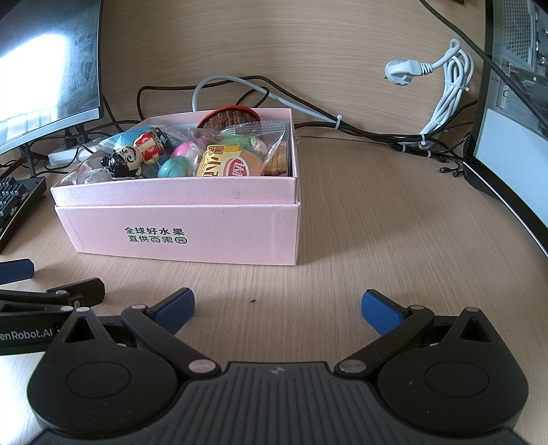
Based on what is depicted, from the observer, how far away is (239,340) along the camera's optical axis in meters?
0.139

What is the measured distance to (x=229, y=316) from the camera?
151 mm

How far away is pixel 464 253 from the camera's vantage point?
0.612ft

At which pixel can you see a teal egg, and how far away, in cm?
(175,168), 19.9 cm

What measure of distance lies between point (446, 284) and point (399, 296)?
0.048m

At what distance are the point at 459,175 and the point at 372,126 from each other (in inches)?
6.54

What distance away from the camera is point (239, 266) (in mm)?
183

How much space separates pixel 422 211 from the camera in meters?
0.238

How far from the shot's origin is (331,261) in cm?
18.6

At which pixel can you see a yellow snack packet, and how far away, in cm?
(223, 166), 17.4 cm

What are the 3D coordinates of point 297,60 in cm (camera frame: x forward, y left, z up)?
(32.6, -4.2, 26.2)

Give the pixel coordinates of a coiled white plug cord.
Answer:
[444,100]

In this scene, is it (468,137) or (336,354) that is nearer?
(336,354)

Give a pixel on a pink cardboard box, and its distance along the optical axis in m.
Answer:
(191, 232), 0.167 m

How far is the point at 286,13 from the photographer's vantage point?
0.913 feet

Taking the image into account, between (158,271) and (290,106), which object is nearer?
(158,271)

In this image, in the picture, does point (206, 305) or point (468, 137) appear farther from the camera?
point (468, 137)

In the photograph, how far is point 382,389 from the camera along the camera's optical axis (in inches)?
1.79

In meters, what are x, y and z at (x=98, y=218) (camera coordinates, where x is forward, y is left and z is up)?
(0.165, 0.131, 0.011)

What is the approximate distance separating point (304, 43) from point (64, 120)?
14.86 inches

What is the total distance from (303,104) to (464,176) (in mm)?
277
